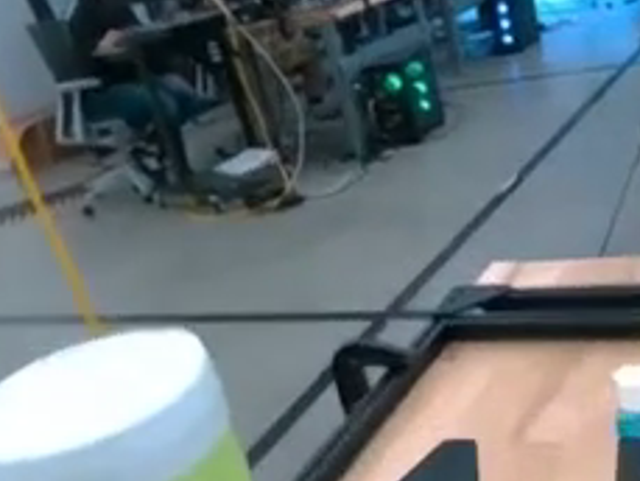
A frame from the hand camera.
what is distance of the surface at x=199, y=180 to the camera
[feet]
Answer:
17.0ft
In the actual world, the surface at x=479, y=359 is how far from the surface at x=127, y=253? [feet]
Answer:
13.4ft
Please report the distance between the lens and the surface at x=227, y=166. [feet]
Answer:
17.0ft
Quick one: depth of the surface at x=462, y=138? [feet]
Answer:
17.0ft
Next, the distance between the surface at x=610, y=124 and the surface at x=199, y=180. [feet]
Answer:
7.4ft
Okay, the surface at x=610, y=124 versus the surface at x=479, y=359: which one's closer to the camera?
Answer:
the surface at x=479, y=359
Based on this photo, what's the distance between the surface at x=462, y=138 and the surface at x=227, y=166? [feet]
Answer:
4.3ft
